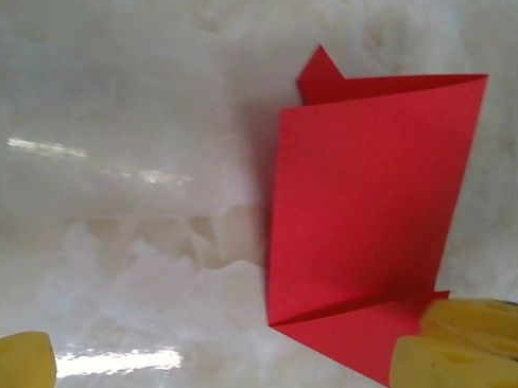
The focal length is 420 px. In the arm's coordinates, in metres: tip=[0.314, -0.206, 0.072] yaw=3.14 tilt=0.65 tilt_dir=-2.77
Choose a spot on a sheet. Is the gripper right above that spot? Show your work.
Sheet: at (365, 221)
Going straight down, the gripper lands at: (121, 270)
Gap right in the image ≈ 0.095 m
Gap up in the image ≈ 0.008 m
Image right, in the arm's axes = (cos(yaw), sin(yaw)) = (cos(3.14), sin(3.14)) = (-1.000, 0.002)
Image up, in the arm's axes = (-sin(yaw), cos(yaw)) = (-0.002, -1.000)
Move = gap right × image right + gap up × image up = 0.095 × (-1.000, 0.002) + 0.008 × (-0.002, -1.000) = (-0.095, -0.008) m
New position = tip + move = (0.314, -0.206) + (-0.095, -0.008) = (0.219, -0.214) m
Distance to move = √((-0.095)² + (-0.008)²) = 0.095 m
Lined up (within 0.02 m)? 0.095 ≥ 0.02, so no
